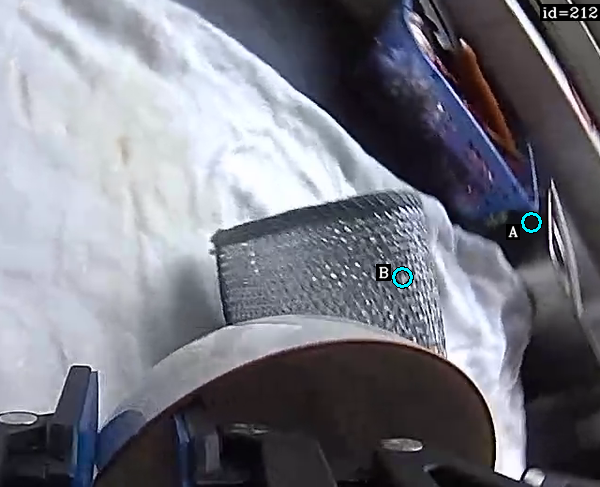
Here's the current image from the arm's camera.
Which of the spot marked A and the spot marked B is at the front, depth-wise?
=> spot marked B
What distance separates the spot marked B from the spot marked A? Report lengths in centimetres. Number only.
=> 29.9
